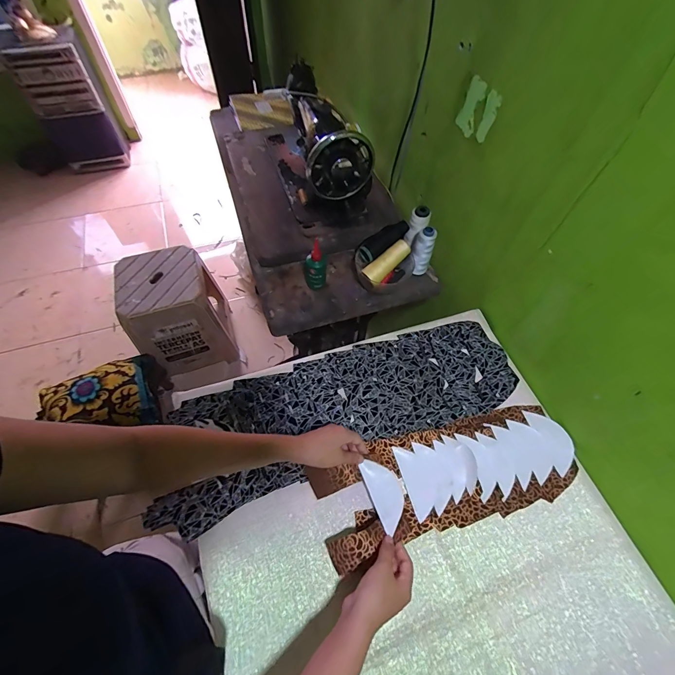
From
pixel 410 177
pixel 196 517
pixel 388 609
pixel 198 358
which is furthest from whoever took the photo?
pixel 198 358

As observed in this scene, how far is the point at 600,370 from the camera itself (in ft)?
1.632

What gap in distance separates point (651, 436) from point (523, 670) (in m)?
0.340

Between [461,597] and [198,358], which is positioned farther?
[198,358]

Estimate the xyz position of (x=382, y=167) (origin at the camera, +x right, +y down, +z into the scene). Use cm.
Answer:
(13.7, -51.1, 103.1)

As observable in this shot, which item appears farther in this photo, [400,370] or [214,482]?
[400,370]

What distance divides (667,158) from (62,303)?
2045 millimetres

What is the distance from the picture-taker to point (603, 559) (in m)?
0.495

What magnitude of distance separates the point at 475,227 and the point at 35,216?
2360mm

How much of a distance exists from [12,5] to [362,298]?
7.391ft

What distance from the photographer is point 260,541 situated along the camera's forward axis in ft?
1.642

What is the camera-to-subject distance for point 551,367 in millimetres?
580

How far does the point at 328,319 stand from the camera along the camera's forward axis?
2.364 feet

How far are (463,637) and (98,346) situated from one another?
1.635 m

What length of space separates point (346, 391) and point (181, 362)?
0.991m

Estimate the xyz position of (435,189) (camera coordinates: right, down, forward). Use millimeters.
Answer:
(230, -348, 806)

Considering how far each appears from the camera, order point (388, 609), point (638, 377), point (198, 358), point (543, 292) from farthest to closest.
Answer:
point (198, 358), point (543, 292), point (638, 377), point (388, 609)

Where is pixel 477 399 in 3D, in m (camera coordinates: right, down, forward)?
(0.252, 0.112, 0.617)

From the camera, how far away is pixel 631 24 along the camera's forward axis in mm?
362

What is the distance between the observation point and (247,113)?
110.4cm

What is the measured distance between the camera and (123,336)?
1.539m

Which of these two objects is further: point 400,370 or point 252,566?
point 400,370

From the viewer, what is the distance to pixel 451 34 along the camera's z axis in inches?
23.72
